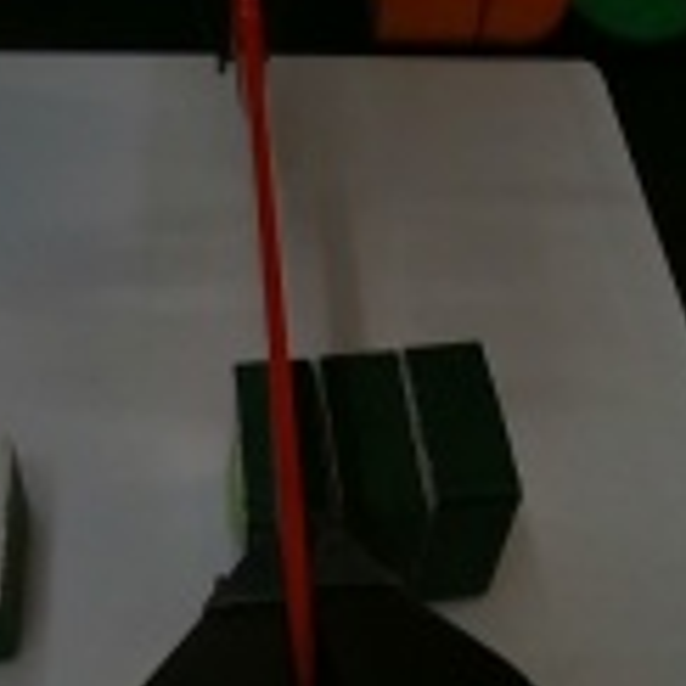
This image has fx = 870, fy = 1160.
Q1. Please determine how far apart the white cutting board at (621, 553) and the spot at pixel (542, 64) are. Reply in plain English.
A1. Straight line: 15.1 cm.

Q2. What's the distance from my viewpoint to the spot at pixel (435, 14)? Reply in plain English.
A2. It's 31.1 cm away.

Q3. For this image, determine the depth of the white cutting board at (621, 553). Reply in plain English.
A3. 22.5 cm or so.

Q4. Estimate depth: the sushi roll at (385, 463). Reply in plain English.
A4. Its depth is about 20.0 cm.

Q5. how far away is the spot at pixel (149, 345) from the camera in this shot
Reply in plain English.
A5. Approximately 24.3 cm.

